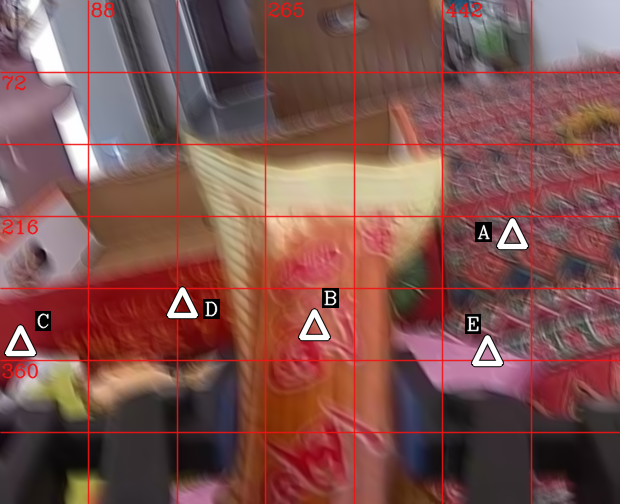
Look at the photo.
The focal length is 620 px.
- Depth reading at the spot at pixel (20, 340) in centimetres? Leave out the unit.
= 35.6
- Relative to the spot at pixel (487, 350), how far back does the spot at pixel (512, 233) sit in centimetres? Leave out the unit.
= 12.8
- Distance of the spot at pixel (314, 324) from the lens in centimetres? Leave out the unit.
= 12.1
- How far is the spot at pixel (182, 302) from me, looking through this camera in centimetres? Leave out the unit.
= 33.4
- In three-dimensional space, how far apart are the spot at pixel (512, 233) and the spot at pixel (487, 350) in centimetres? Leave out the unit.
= 15.0
